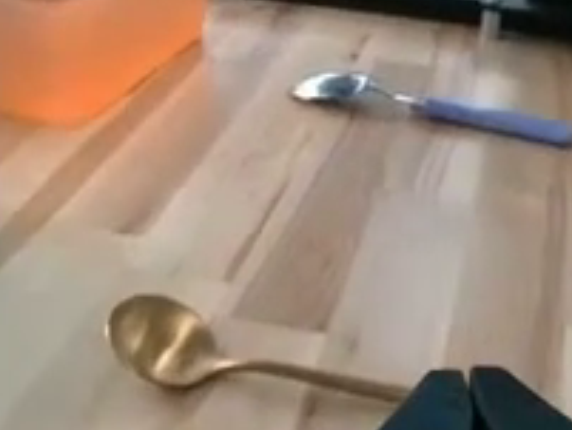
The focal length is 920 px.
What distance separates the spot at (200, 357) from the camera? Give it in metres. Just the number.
0.322
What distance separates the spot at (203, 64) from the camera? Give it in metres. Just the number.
0.577
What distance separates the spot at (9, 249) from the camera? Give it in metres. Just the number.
0.391
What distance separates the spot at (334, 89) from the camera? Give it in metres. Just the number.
0.534
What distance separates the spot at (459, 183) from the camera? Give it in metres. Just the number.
0.451
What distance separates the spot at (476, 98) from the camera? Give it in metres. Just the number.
0.542
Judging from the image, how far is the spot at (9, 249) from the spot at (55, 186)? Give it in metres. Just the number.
0.055
